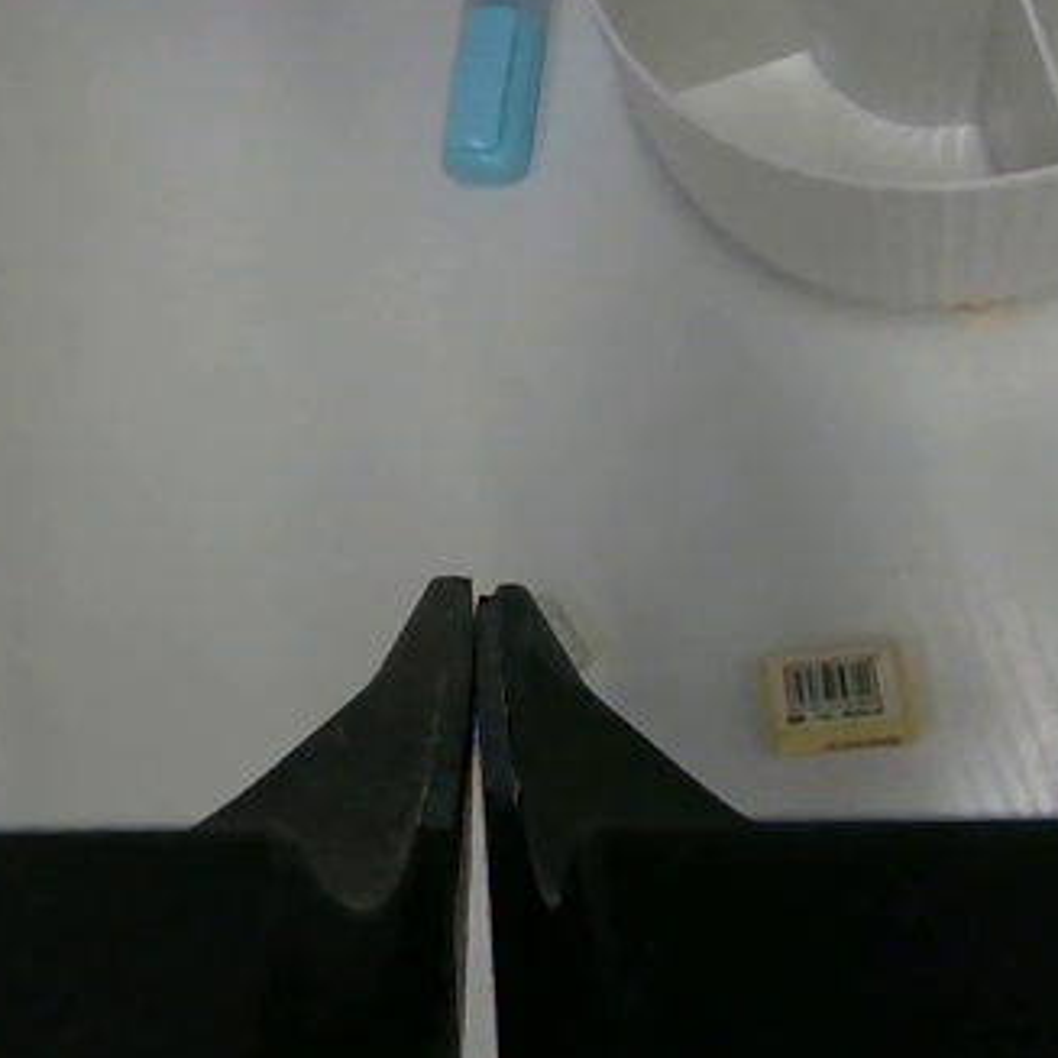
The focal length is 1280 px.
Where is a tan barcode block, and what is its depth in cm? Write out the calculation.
Pixel: (836, 700)
Opposite edges: (765, 708), (910, 691)
Apparent span = √((910 - 765)² + (708 - 691)²) = 146 px
Actual span ≈ 3.1 cm
Distance from the camera = focal length × actual span / apparent span = 1280 × 3.1 / 146 = 27.2 cm
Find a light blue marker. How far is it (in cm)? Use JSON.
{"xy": [496, 82], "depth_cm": 33.5}
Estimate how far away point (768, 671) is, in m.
0.286
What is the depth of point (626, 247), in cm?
32.9
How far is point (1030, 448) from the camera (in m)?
0.288
